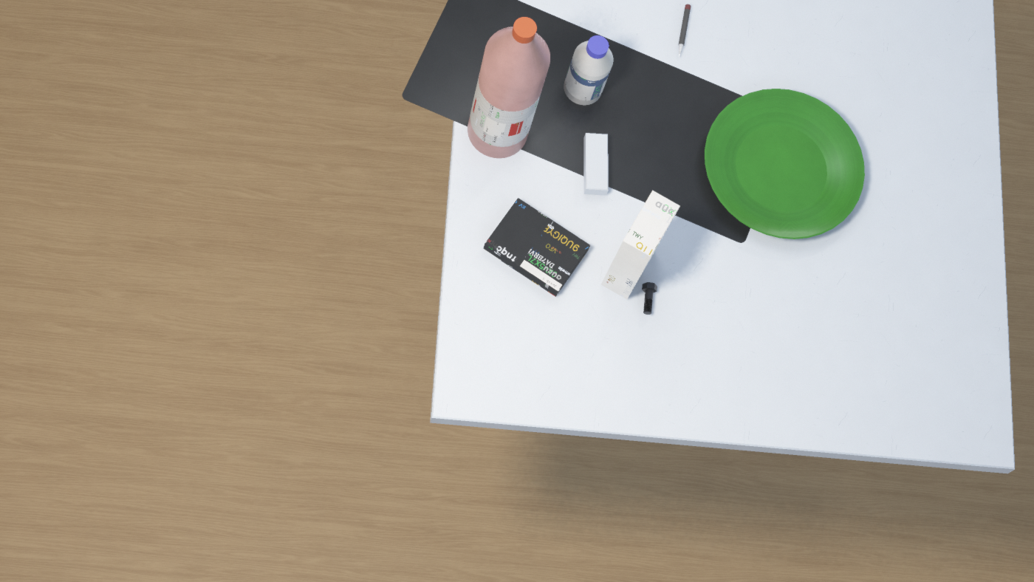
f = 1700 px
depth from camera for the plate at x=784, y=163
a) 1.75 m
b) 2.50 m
b
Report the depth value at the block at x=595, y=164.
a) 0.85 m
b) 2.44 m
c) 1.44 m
b
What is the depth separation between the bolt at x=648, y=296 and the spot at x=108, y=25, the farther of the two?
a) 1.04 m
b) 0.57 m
a
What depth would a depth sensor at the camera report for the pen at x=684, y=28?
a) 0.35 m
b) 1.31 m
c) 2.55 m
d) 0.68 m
c
